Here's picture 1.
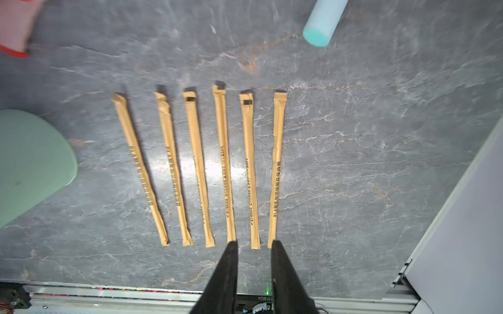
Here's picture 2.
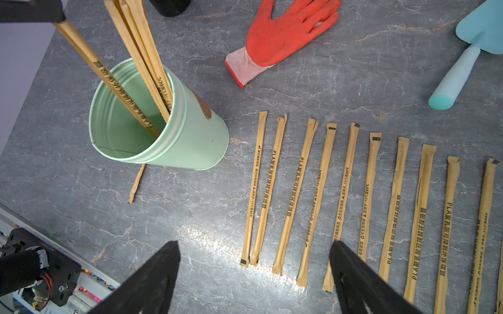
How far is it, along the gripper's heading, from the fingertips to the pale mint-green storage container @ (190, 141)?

12.8 cm

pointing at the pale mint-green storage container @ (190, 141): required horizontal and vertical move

left 7.5 cm, up 0.6 cm

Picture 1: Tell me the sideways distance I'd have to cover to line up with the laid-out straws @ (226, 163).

left 3.7 cm

